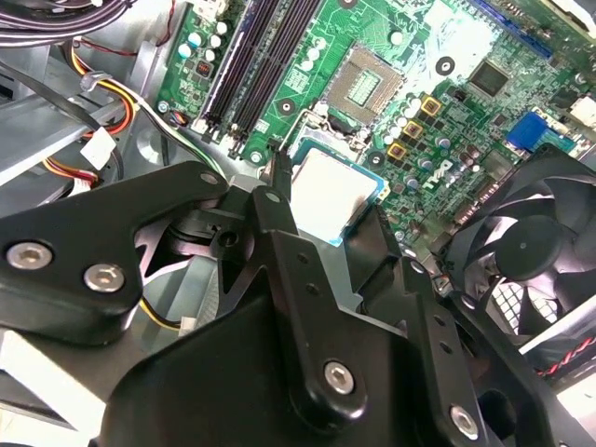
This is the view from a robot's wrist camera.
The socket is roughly 0.038 m across.
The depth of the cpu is 0.148 m.
